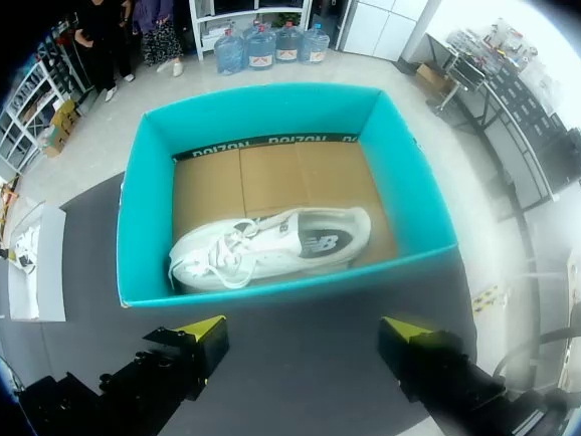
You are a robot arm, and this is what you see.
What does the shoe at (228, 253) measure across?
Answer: That'd be about 2.7 in.
